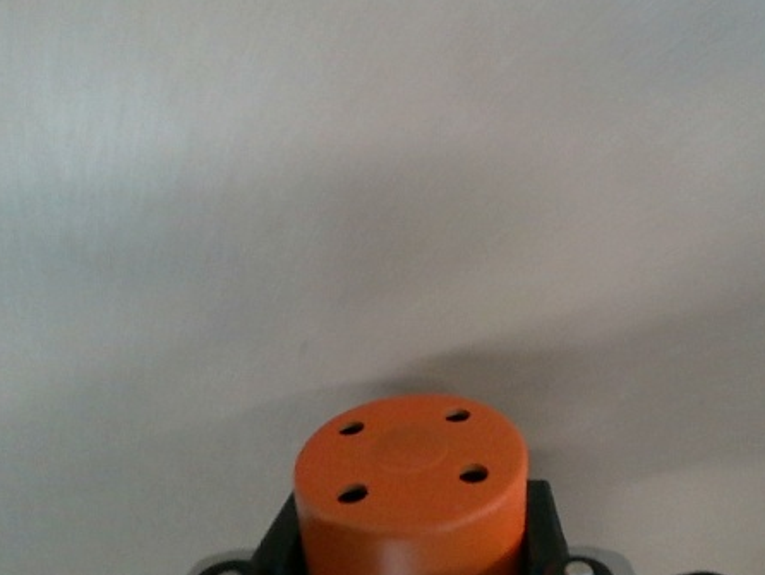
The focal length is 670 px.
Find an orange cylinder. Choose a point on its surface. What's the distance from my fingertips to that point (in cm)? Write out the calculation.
Where the fingertips would meet: at (423, 516), depth ≈ 16.4 cm
Orange cylinder: at (412, 479), depth ≈ 12.1 cm
Forward = object depth − fingertip depth = 12.1 − 16.4 = -4.3 cm
Right of the fingertips ≈ 0.1 cm
Down from the fingertips ≈ -2.3 cm
Straight-line distance = √(forward² + right² + down²) = √((-4.3)² + 0.1² + (-2.3)²) = 4.9 cm
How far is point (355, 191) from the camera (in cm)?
15.5
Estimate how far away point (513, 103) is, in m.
0.15
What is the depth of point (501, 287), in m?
0.16
